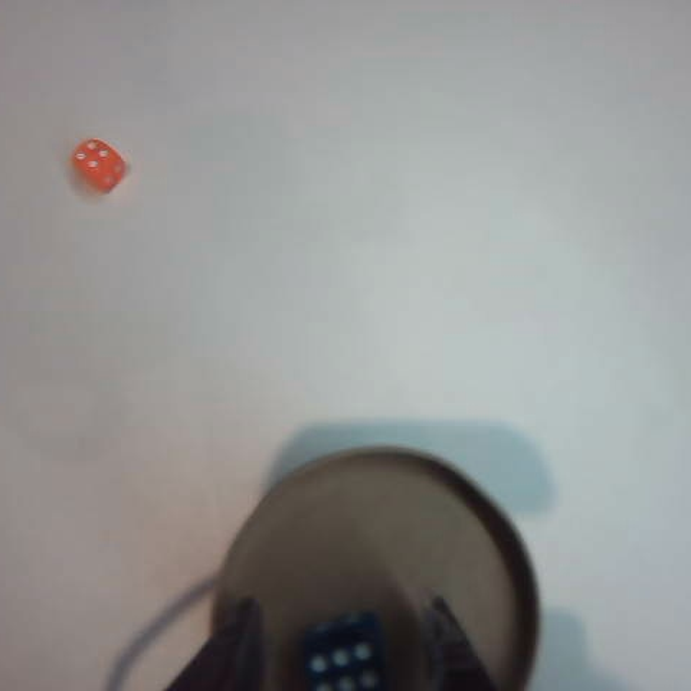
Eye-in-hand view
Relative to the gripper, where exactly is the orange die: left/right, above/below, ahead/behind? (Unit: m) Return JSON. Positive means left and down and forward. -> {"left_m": 0.092, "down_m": -0.021, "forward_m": 0.145}
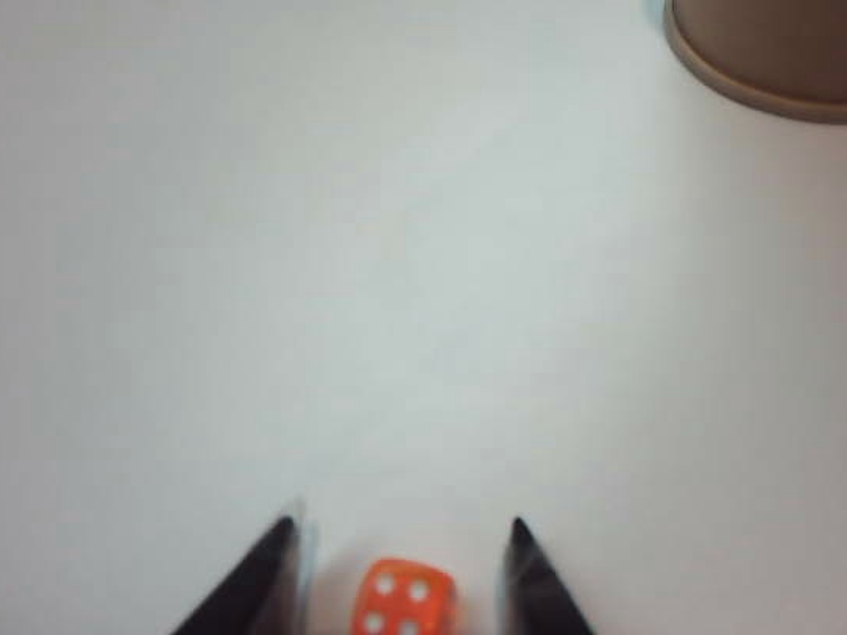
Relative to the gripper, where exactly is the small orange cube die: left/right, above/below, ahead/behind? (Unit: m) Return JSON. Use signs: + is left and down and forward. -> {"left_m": -0.001, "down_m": 0.003, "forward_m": -0.005}
